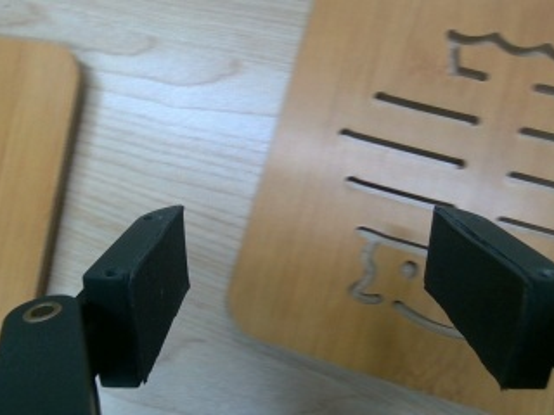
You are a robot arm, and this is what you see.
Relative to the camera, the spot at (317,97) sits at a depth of 5.1 inches.
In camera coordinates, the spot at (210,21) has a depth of 5.4 inches.
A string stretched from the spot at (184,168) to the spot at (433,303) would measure 3.7 inches.
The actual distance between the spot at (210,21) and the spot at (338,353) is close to 4.9 inches.
